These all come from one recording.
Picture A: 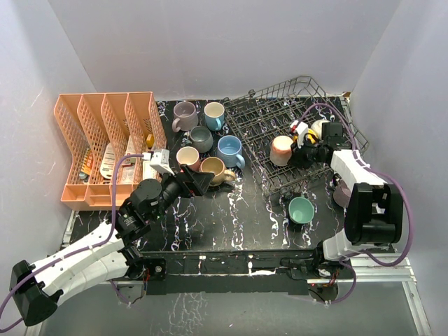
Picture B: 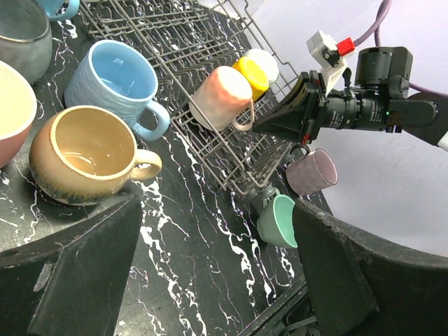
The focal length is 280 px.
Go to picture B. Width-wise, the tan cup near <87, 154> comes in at 10.5 cm.
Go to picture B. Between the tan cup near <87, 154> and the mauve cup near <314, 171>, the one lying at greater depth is the mauve cup.
